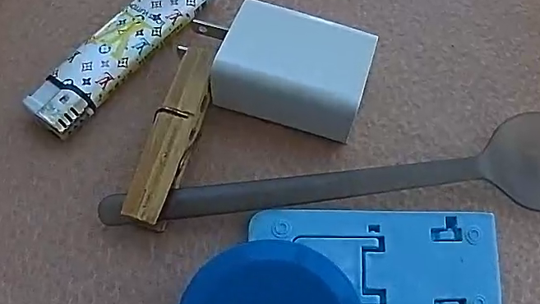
> Determine whether the white charger is narrower than 30 millimetres. True or false?
false
> What's the z-distance of the patterned lighter from the camera in millimeters? No need to be exact. Say it as you would aloud.
one hundred fifty-nine millimetres
> How far back from the lens is the white charger in millimeters? No need to be exact. Say it as you would aloud.
one hundred fifty millimetres
